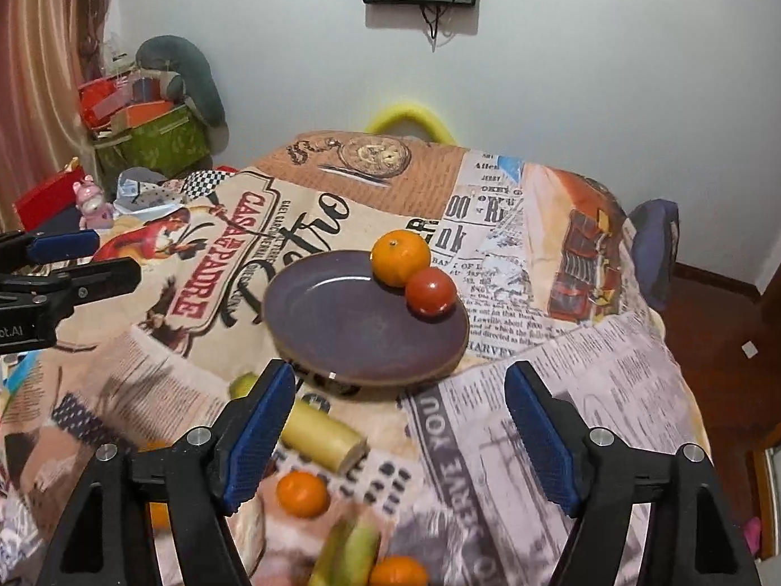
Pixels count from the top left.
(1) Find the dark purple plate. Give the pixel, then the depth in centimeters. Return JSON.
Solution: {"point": [341, 324], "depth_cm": 32}
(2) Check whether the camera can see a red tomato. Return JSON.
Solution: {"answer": true}
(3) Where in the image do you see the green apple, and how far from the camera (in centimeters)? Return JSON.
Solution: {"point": null, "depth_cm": null}
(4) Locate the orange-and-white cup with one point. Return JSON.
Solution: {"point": null}
